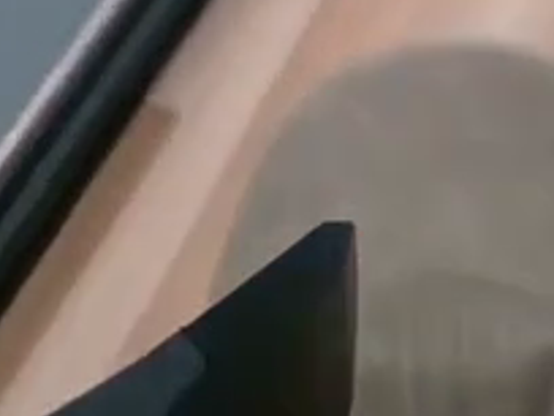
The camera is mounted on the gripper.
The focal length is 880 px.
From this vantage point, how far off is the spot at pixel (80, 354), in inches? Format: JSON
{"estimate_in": 11.2}
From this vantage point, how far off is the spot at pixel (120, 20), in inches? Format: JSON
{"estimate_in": 12.1}
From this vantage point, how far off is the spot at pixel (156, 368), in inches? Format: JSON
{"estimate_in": 2.9}
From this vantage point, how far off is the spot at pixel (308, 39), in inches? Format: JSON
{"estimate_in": 12.1}
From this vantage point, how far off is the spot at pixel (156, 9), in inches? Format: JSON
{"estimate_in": 12.3}
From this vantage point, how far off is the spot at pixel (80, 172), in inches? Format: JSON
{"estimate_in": 12.1}
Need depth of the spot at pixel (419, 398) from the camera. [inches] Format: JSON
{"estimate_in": 7.8}
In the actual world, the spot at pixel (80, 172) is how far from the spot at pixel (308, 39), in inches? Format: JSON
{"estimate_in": 3.5}
